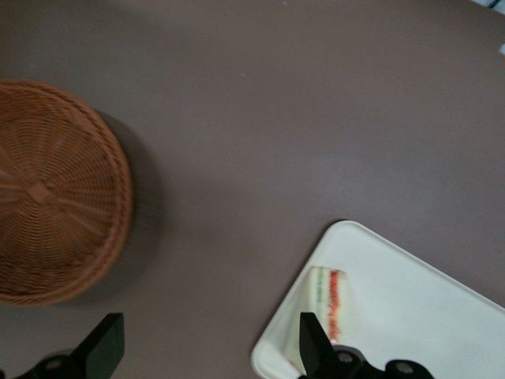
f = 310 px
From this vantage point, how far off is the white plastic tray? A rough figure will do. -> 44 cm
